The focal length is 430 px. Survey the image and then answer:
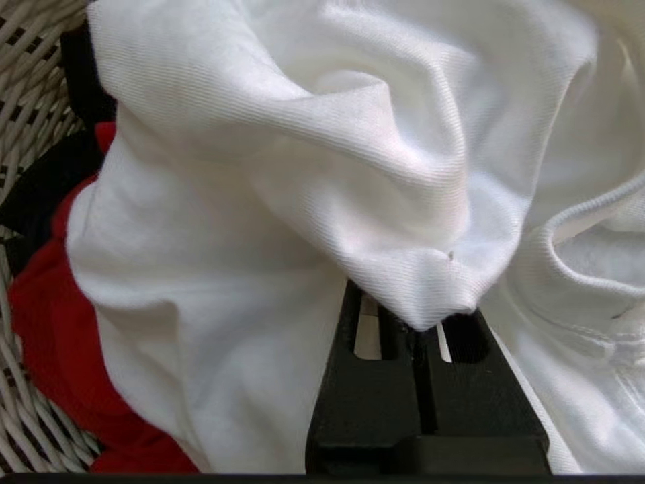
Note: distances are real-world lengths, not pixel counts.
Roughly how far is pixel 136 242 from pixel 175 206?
0.016 metres

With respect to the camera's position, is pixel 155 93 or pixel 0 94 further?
pixel 0 94

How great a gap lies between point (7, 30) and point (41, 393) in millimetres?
182

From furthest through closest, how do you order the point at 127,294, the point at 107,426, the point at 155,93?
the point at 107,426
the point at 127,294
the point at 155,93

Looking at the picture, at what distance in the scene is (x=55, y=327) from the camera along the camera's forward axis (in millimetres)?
216

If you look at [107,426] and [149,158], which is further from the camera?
[107,426]

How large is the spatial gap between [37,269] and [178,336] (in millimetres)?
138

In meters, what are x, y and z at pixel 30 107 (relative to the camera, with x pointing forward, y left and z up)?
(0.237, 0.148, 0.069)

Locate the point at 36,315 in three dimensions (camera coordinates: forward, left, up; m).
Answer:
(0.229, 0.140, -0.036)

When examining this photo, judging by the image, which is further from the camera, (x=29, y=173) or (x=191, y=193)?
(x=29, y=173)

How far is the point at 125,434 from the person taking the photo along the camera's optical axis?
0.657 feet

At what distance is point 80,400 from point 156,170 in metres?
0.134

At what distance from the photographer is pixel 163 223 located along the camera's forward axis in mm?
122

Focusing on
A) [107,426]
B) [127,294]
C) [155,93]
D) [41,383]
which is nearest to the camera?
[155,93]

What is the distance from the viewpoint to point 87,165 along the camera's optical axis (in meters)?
0.253

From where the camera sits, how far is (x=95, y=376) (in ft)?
0.641

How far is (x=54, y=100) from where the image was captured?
0.808 ft

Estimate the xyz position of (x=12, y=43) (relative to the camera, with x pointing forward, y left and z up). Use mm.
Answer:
(210, 139, 89)

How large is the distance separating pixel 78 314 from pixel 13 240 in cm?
8.4

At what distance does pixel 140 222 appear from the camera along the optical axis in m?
0.124

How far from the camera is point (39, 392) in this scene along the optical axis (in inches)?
10.66

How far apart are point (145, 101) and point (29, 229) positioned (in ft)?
0.583

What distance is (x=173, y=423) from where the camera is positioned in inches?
5.32
